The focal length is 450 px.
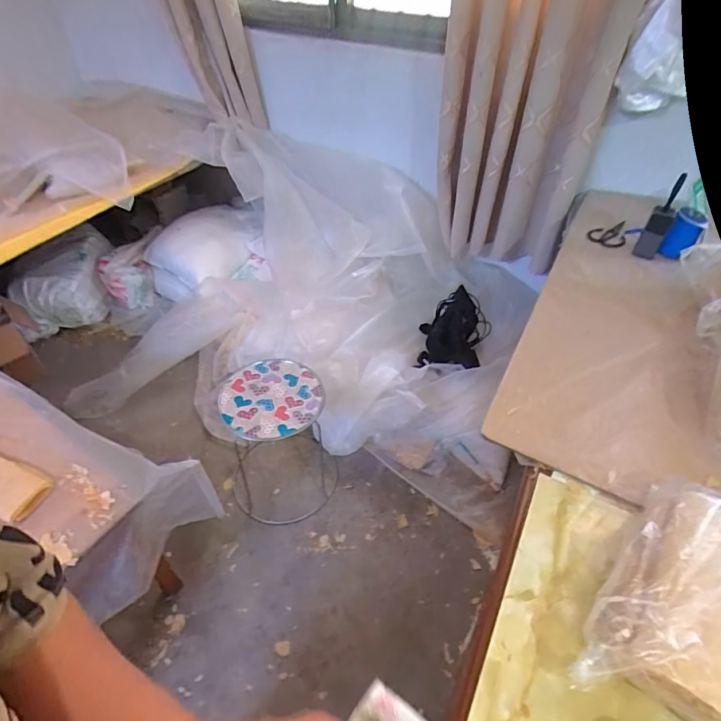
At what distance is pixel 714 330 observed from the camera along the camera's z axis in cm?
89.2

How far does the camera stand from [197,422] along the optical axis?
1594 millimetres

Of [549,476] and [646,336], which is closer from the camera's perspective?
[549,476]

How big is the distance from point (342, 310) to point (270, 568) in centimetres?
86.1

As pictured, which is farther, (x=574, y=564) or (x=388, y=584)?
(x=388, y=584)

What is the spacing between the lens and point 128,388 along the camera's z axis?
1.673 m

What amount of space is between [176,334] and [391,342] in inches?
33.09

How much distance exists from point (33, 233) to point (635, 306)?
1.662 meters

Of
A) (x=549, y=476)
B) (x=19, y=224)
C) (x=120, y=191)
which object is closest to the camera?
(x=549, y=476)

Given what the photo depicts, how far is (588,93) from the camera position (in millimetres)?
1234

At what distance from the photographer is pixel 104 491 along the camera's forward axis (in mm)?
915

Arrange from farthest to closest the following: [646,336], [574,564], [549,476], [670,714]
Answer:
[646,336]
[549,476]
[574,564]
[670,714]

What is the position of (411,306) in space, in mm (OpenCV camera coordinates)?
(188, -196, 1642)

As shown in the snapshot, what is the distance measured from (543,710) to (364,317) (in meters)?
1.231

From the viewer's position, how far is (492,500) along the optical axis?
1406 millimetres

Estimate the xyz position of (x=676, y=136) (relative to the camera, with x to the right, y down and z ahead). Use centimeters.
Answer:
(92.1, -65.3, 130.8)

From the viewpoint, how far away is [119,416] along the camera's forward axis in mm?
1674

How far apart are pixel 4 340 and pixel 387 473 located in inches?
54.63

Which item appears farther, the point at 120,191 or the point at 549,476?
the point at 120,191

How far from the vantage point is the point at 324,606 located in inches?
47.45

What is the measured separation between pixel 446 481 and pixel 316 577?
499mm

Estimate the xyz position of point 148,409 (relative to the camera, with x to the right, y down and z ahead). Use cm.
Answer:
(-79.8, 18.5, 168.9)

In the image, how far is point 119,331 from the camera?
193.3cm
